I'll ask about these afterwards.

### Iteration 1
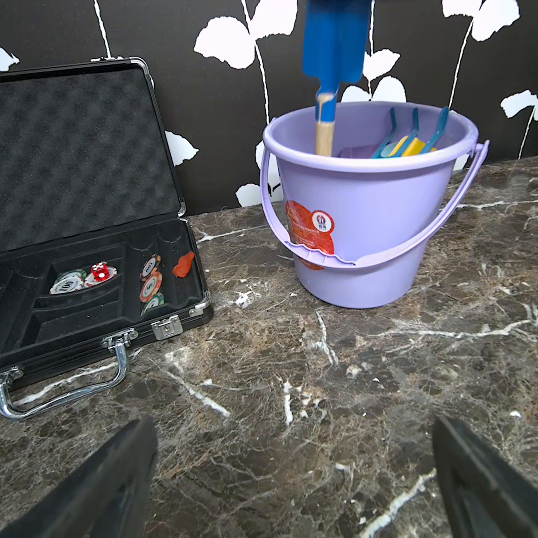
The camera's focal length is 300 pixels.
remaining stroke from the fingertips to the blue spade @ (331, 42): 22.6 centimetres

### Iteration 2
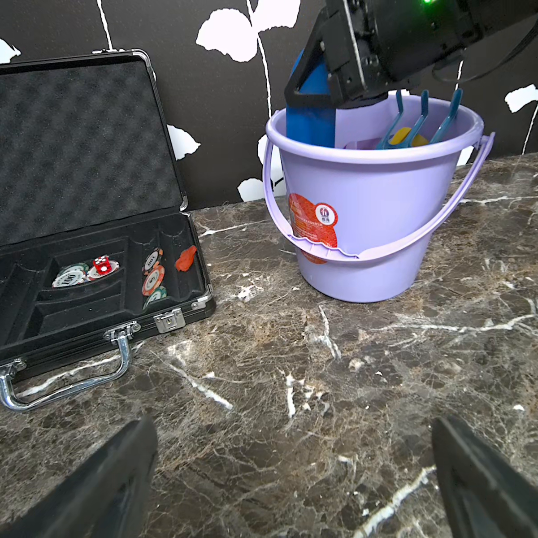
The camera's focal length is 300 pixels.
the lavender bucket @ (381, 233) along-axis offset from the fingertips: 20.2 centimetres
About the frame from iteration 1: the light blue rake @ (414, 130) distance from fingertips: 36.4 centimetres
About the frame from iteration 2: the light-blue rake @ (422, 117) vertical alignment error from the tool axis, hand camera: Up: 7.0 centimetres
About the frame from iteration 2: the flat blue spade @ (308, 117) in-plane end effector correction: Right: 1.6 centimetres / up: 7.3 centimetres
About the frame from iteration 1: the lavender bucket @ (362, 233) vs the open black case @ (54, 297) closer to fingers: The lavender bucket
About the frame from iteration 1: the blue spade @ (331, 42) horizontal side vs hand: Right
